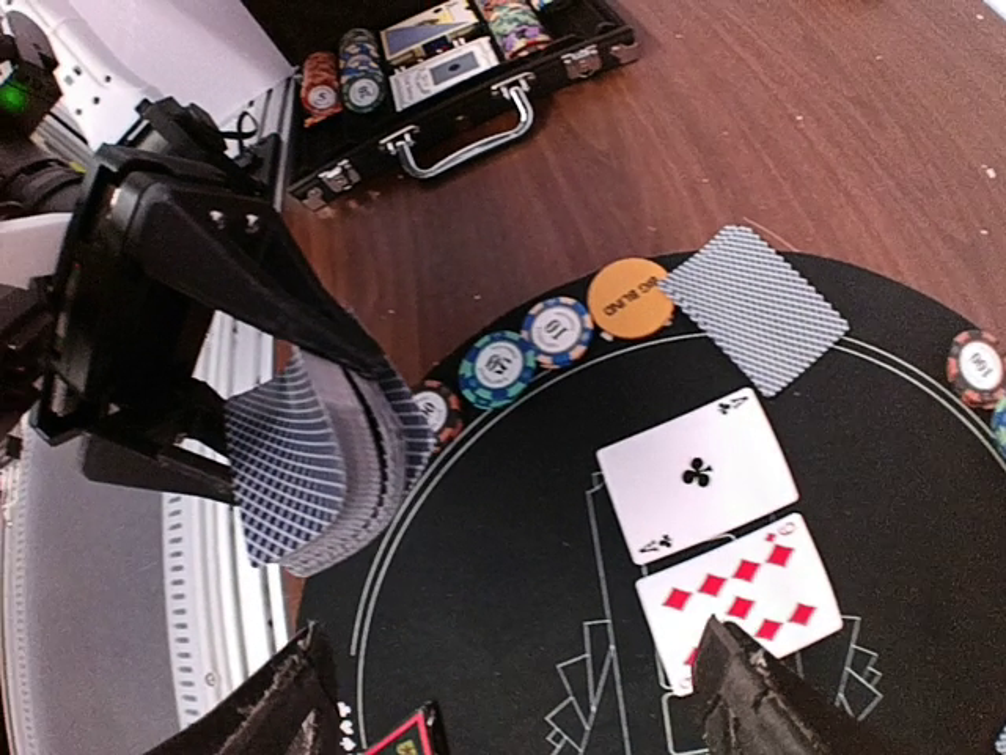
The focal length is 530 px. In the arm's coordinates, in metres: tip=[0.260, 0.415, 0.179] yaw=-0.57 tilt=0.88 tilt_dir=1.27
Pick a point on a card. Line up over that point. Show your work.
Card: at (766, 582)
Spot straight below the gripper: (620, 620)
Error right in the image ≈ 0.070 m
Error up in the image ≈ 0.011 m
Image right, in the arm's axes = (cos(yaw), sin(yaw)) = (cos(-0.57), sin(-0.57)) = (0.842, -0.540)
Image up, in the arm's axes = (-sin(yaw), cos(yaw)) = (0.540, 0.842)
Move = error right * image right + error up * image up = 0.070 * (0.842, -0.540) + 0.011 * (0.540, 0.842) = (0.065, -0.029) m
Target = tip + move = (0.260, 0.415) + (0.065, -0.029) = (0.325, 0.386) m
Length of the move = sqrt(0.065^2 + (-0.029)^2) = 0.071 m
Lined up already (within 0.02 m)? 0.071 >= 0.02, so no
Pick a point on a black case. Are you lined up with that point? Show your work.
Black case: at (351, 148)
Spot straight below the gripper: (620, 620)
Error right in the image ≈ -0.167 m
Error up in the image ≈ 0.323 m
Image right, in the arm's axes = (cos(yaw), sin(yaw)) = (cos(-0.57), sin(-0.57)) = (0.842, -0.540)
Image up, in the arm's axes = (-sin(yaw), cos(yaw)) = (0.540, 0.842)
Move = error right * image right + error up * image up = -0.167 * (0.842, -0.540) + 0.323 * (0.540, 0.842) = (0.034, 0.362) m
Target = tip + move = (0.260, 0.415) + (0.034, 0.362) = (0.294, 0.777) m
Length of the move = sqrt(0.034^2 + 0.362^2) = 0.364 m
Lined up (within 0.02 m)? 0.364 >= 0.02, so no
